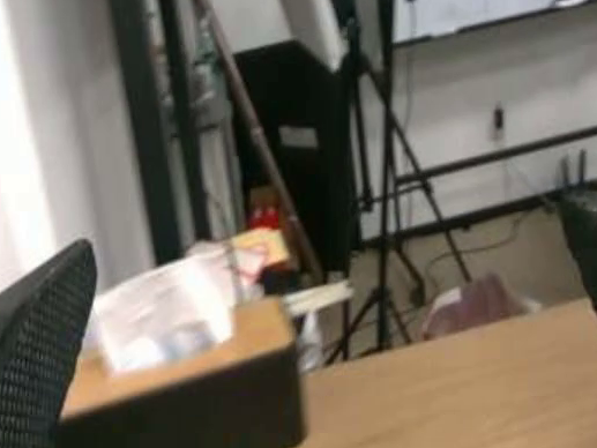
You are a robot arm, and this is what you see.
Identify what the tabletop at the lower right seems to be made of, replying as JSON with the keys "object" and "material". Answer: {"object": "tabletop", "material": "wood or wood laminate"}
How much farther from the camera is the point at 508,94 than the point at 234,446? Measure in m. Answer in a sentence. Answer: How much farther the point at 508,94 is than the point at 234,446 from the camera: 2.1 m.
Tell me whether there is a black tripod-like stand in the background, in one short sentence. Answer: Yes, a black tripod-like stand is in the background.
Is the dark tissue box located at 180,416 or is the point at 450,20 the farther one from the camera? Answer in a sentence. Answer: Comparing how far the dark tissue box located at 180,416 and the point at 450,20 are from the camera, the farther is the point at 450,20.
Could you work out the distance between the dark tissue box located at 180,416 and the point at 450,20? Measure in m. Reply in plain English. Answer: Straight-line distance, the dark tissue box located at 180,416 to the point at 450,20: 2.1 m.
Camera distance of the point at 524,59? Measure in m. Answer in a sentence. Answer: The point at 524,59 sits 2.6 m from the camera.
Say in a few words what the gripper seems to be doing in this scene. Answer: Possibly approaching a tissue box
